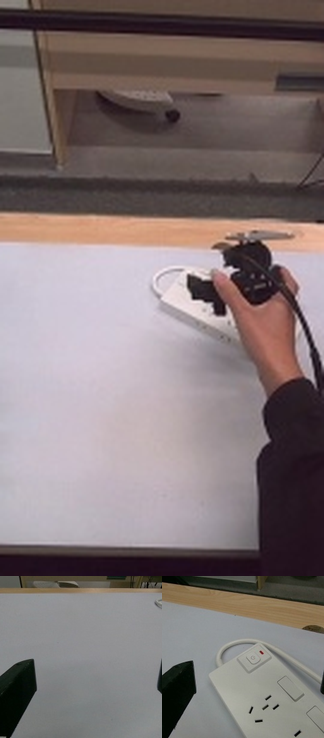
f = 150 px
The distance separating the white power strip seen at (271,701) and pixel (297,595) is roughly 138.8 centimeters.
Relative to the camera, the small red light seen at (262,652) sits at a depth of 19.5 centimeters.
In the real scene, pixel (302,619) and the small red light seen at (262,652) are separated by 14.4 centimeters, point to point.
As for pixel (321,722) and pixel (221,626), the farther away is pixel (221,626).
